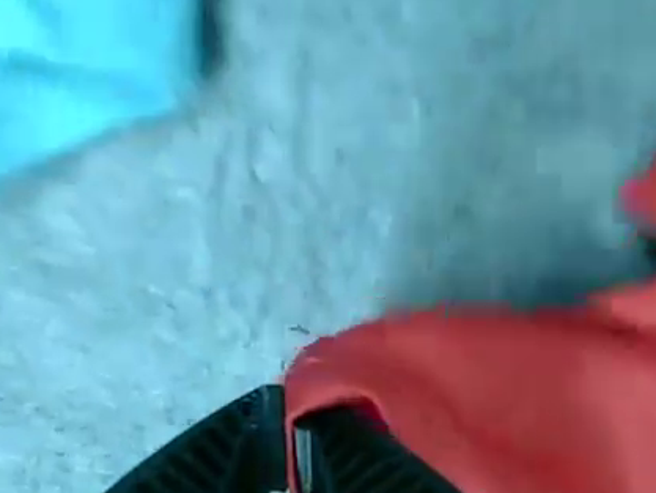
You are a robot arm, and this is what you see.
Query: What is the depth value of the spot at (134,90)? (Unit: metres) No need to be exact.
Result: 0.16 m
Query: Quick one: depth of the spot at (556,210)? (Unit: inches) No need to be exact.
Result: 7 in
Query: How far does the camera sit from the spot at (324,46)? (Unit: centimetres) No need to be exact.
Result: 17 cm
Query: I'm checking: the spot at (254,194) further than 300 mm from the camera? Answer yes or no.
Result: no
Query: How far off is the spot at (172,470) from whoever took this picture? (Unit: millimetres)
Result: 104 mm
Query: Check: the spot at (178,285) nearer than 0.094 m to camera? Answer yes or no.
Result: no
